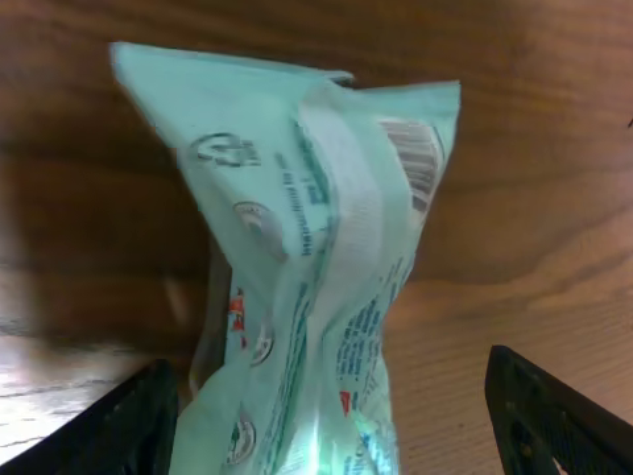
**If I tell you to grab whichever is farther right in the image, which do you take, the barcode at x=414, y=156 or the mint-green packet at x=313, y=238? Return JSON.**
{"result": "the barcode"}

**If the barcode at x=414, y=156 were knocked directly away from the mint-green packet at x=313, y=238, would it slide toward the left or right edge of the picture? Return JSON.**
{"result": "right"}

